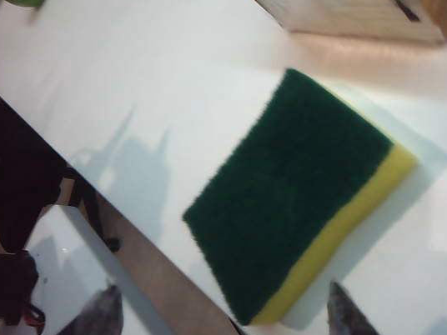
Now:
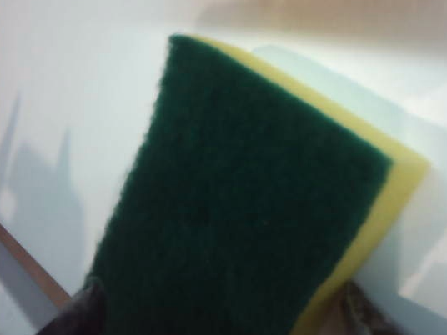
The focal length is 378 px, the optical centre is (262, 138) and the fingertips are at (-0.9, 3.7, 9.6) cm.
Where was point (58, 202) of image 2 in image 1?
[151, 175]
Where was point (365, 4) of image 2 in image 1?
[373, 66]
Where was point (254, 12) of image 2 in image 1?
[313, 66]
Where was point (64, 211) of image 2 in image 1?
[155, 180]
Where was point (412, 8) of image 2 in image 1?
[397, 70]
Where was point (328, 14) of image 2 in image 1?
[353, 70]
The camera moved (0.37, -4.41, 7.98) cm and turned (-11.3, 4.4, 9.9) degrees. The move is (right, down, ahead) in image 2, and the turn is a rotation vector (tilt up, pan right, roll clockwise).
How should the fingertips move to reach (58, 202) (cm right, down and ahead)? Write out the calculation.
Same point in image 1: (151, 175)
Lens distortion: small
Without the rotation = (151, 175) rotated by (11.3, -4.4, -9.9) degrees = (121, 122)
Parallax in y = 122 − 202 = -80 px
Pixels from centre = 122 − 138 = -16 px
Depth = (focal length × move down − pixels from centre × move ahead) / parallax = (378 × (-4.41) − (-16) × 7.98) / (-80) = (-1666.98 − (-127.68)) / (-80) = -1539.3 / (-80) = 19.2 cm
Right of the camera = (x − centre x) × depth / focal length = (58 − 262) × 19.2 / 378 = -10.4 cm
Down from the camera = (y − centre y) × depth / focal length = (202 − 138) × 19.2 / 378 = 3.3 cm
Offset = (right, down, depth) − fingertips = (-10.4, 3.3, 19.2) − (-0.9, 3.7, 9.6) = (-9.5, -0.4, 9.6) cm
Would the fingertips close on that exact spot? no
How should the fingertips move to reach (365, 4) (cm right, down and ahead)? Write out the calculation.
Same point in image 1: (373, 66)
Lens distortion: small
Without the rotation = (373, 66) rotated by (11.3, -4.4, -9.9) degrees = (327, -30)
Parallax in x = 327 − 365 = -38 px
Pixels from centre = 327 − 262 = 65 px
Depth = (focal length × move right − pixels from centre × move ahead) / parallax = (378 × 0.37 − 65 × 7.98) / (-38) = (139.86 − 518.7) / (-38) = -378.84 / (-38) = 10.0 cm
Right of the camera = (x − centre x) × depth / focal length = (365 − 262) × 10.0 / 378 = 2.7 cm
Down from the camera = (y − centre y) × depth / focal length = (4 − 138) × 10.0 / 378 = -3.5 cm
Offset = (right, down, depth) − fingertips = (2.7, -3.5, 10.0) − (-0.9, 3.7, 9.6) = (3.6, -7.2, 0.4) cm
Would the fingertips close on that exact spot? no
